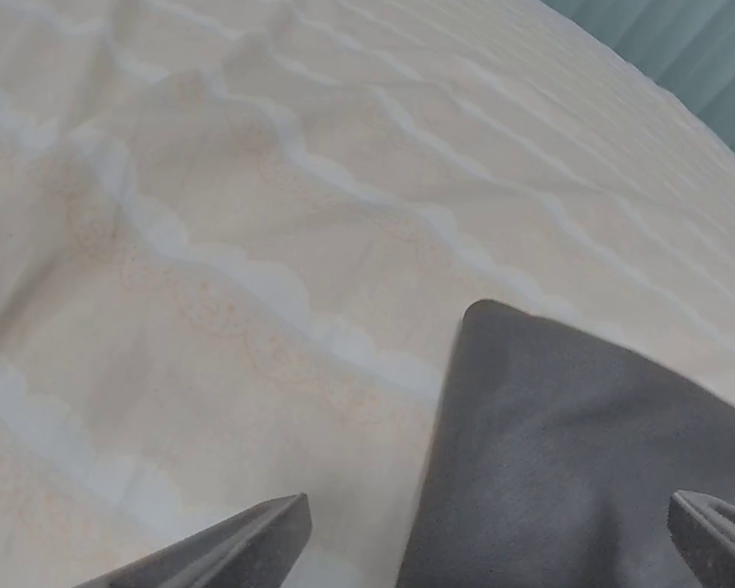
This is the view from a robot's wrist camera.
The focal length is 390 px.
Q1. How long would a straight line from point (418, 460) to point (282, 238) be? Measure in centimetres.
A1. 9.7cm

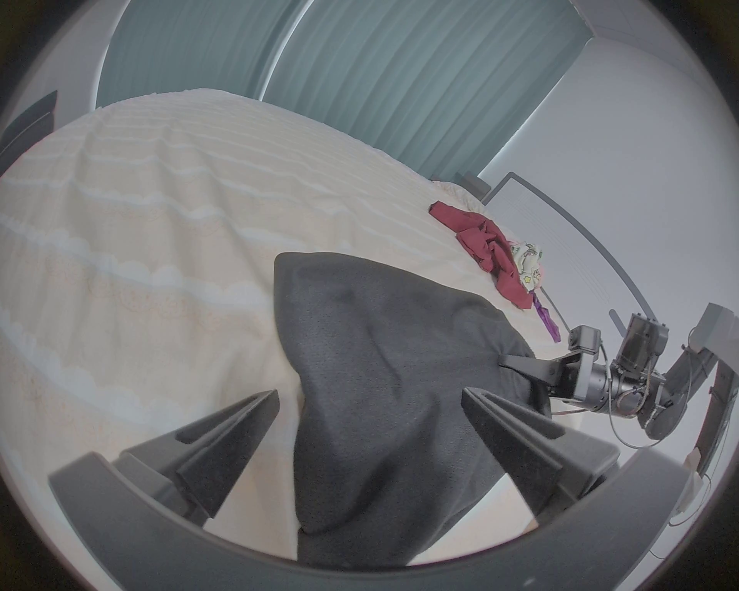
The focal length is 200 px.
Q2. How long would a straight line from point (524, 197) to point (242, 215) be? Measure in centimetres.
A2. 162.9cm

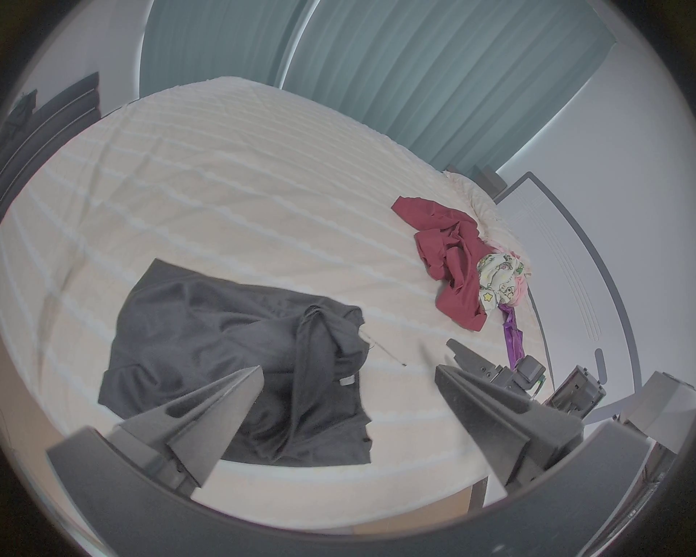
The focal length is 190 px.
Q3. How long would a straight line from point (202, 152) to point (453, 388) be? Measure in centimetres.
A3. 52.6cm

